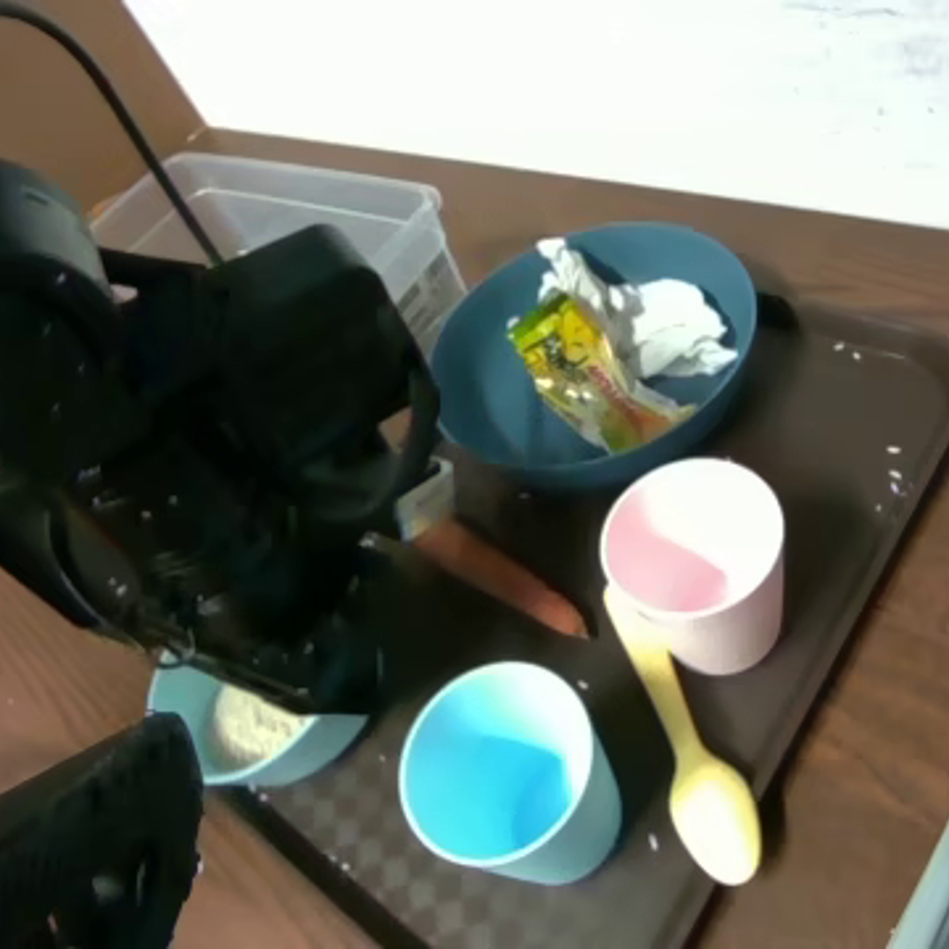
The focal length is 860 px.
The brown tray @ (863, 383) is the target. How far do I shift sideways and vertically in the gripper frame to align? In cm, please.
right by 15 cm, down by 9 cm

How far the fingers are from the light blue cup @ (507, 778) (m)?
approx. 0.29 m

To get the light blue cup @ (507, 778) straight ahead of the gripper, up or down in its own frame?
down

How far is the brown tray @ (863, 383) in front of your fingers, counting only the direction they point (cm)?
approx. 39 cm

